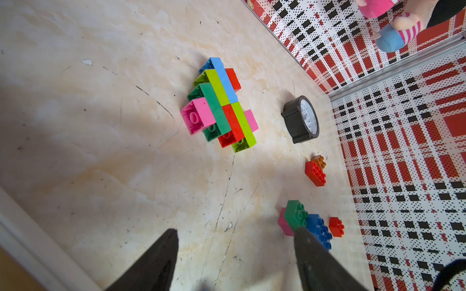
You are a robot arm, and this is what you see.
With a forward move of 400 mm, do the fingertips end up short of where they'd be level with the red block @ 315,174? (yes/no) No.
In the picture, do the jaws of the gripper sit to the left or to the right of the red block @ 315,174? Left.
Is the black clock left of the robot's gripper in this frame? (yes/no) No.
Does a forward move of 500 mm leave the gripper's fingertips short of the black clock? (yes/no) No.
